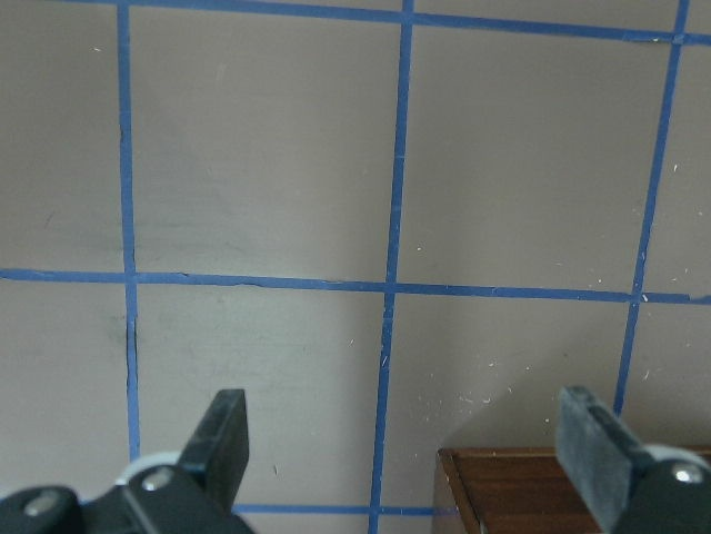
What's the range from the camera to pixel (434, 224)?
48.0 centimeters

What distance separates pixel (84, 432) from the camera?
50.2 centimeters

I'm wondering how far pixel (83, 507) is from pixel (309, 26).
42.3 centimeters

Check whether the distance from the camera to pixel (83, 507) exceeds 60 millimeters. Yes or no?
yes

